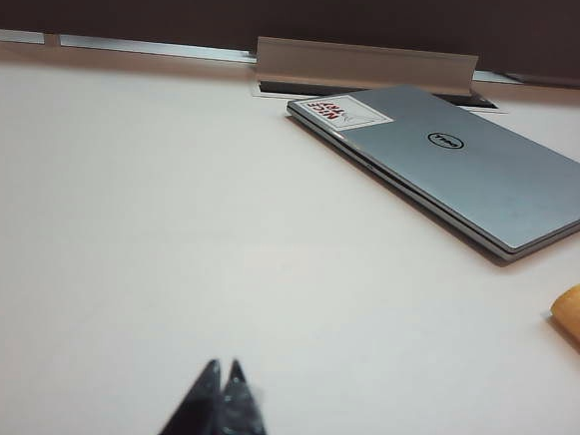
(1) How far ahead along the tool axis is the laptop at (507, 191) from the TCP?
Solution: That'd be 32.4 cm.
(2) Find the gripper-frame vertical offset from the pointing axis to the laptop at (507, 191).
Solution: Shift 12.9 cm down.
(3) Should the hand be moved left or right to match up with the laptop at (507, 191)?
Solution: It's right for the laptop at (507, 191).
